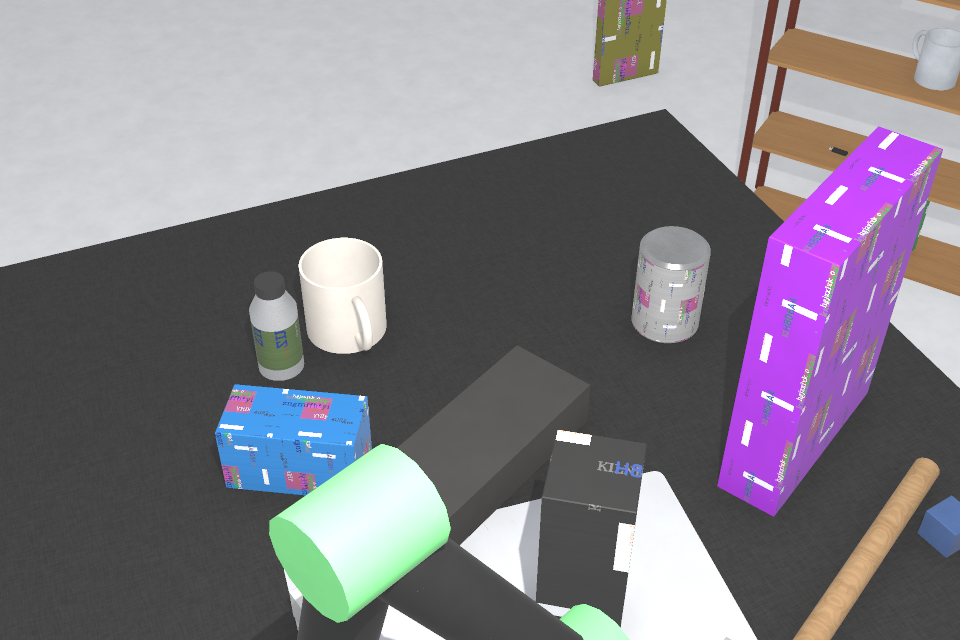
Ranking the mug near (x=344, y=307) and the block near (x=942, y=526) by distance from the camera, which comes out farther? Reply in plain English.
Answer:
The mug is further.
Ranking the bottle near (x=276, y=328) and the spot at (x=923, y=236) by distance from the camera, which comes out farther? Reply in plain English.
Answer:
The spot at (x=923, y=236) is further.
Ranking the spot at (x=389, y=214) and the spot at (x=426, y=437) by distance from the camera, which comes out farther? Reply in plain English.
Answer:
The spot at (x=389, y=214) is further.
